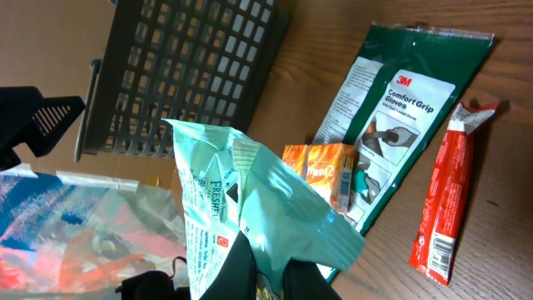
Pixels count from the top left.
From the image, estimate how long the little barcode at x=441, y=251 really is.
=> 1.2 inches
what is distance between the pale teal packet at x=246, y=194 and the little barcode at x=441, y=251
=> 8.1 inches
